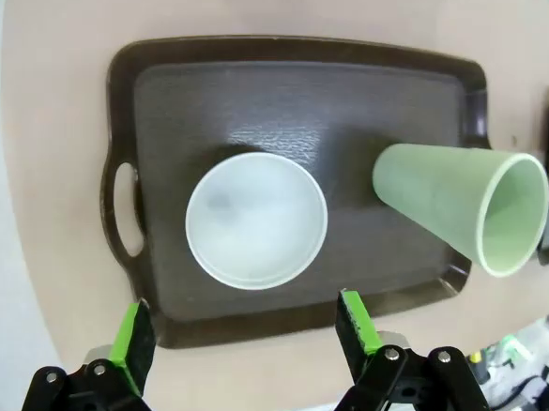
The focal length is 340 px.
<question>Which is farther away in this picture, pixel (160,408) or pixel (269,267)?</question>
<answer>Pixel (160,408).</answer>
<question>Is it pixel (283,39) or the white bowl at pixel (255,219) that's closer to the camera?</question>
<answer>Pixel (283,39).</answer>
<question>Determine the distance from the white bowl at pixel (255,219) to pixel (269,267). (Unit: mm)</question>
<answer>46 millimeters.</answer>
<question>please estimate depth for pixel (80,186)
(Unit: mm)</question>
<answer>284 millimeters.</answer>
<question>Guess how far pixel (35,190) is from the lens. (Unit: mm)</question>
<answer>274 millimeters.</answer>
